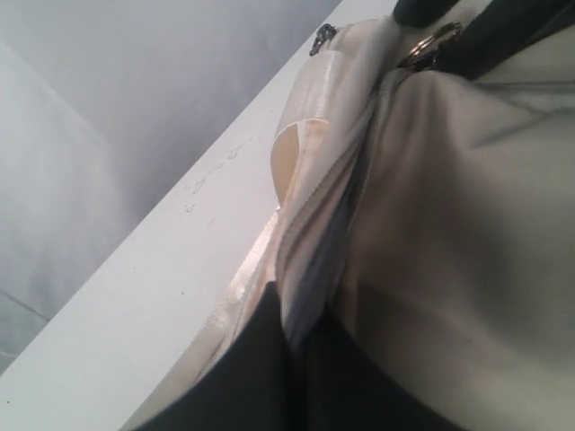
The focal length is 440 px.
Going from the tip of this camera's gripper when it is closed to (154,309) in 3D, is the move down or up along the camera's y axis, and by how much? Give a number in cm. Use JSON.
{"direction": "down", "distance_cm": 5.7}

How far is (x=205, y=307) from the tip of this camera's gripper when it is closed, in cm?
22.4

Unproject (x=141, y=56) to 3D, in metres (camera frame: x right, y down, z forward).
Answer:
(-0.137, -0.132, 0.420)

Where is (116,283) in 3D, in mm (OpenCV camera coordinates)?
(-147, 76, 386)

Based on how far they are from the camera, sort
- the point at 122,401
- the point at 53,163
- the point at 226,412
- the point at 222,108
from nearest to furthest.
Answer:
1. the point at 226,412
2. the point at 122,401
3. the point at 53,163
4. the point at 222,108

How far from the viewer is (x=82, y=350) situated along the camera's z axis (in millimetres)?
346

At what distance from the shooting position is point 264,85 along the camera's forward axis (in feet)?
1.82

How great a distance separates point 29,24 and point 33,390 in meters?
0.28

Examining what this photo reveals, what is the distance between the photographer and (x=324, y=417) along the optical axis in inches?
2.42

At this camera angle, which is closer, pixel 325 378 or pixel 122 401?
pixel 325 378

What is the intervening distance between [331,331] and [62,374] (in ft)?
1.06

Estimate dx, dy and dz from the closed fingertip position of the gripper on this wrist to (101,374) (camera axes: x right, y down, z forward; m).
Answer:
(-0.135, 0.097, 0.203)

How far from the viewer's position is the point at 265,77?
0.55 m

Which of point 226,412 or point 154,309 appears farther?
point 154,309

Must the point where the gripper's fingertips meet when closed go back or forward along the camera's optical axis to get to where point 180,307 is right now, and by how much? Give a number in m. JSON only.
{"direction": "forward", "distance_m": 0.219}

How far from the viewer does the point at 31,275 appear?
0.41 metres

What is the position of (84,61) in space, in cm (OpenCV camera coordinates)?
(-17.3, -11.6, 38.4)

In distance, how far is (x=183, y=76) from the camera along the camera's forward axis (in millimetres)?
462

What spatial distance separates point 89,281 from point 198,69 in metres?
0.24

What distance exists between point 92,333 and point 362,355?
0.33 m

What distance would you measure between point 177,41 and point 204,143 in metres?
0.12

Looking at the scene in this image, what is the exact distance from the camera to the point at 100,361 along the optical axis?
1.088 ft

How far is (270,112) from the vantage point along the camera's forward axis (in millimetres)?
485

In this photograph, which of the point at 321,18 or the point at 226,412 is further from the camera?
the point at 321,18

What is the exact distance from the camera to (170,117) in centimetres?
46.5

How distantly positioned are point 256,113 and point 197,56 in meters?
0.09

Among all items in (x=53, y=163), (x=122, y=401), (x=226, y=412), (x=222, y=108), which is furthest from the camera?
(x=222, y=108)
